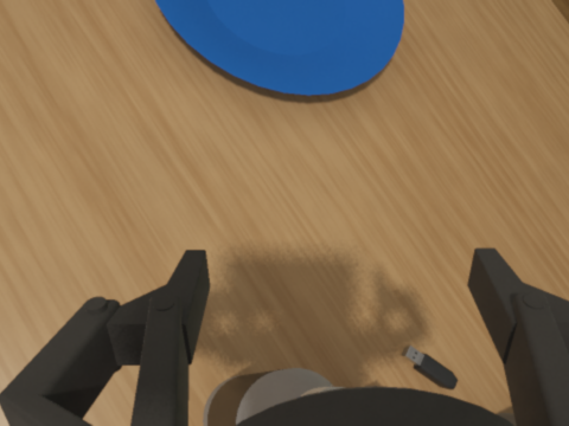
The spot at [58, 120] has a depth from the camera of 0.325 meters.
Comparing how far the bottle @ [259, 394] and the plug @ [430, 368] are from the camera, the farther is the plug.
The camera sees the spot at [384, 224] at a depth of 0.376 meters.
